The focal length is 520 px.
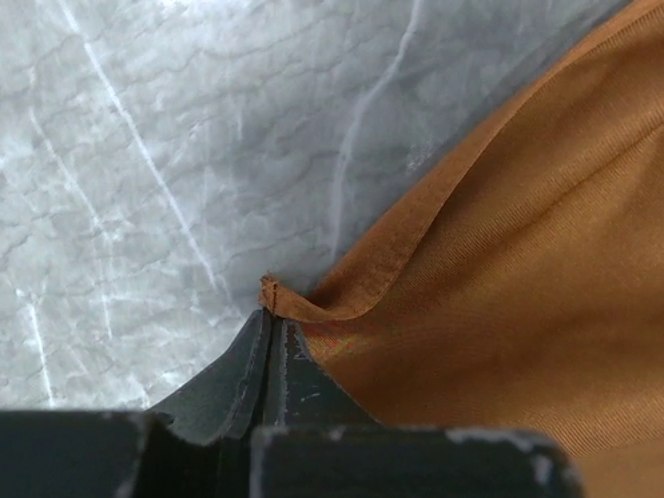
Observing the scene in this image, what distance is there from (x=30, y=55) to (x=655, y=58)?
0.140 m

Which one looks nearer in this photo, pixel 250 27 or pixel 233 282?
pixel 250 27

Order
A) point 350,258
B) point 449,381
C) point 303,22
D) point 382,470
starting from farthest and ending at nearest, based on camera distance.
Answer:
point 449,381 → point 350,258 → point 303,22 → point 382,470

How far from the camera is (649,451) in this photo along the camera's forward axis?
16.5cm

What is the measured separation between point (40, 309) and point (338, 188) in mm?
100

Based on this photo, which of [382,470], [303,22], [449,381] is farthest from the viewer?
[449,381]

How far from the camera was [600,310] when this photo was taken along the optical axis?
0.147 m

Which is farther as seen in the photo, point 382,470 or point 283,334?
point 283,334

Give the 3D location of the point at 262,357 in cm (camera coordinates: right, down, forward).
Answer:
(-1.4, 2.2, 10.5)

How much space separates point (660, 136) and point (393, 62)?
6.3 centimetres

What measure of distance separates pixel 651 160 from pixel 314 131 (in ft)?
0.259

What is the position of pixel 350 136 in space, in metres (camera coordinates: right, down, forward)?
(0.004, -0.027, 0.127)

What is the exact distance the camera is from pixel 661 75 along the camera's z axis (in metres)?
0.116

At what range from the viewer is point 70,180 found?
0.134m

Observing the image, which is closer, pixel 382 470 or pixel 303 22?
pixel 382 470

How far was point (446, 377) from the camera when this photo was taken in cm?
16.0

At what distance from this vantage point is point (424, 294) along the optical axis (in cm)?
14.5

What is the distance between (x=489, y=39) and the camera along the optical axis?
0.116 metres

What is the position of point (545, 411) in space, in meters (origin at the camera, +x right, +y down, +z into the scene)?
(0.063, 0.049, 0.158)

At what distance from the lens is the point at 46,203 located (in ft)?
0.450

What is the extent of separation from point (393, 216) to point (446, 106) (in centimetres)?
2.9

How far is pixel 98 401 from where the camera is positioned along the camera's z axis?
6.85 inches

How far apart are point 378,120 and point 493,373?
84mm
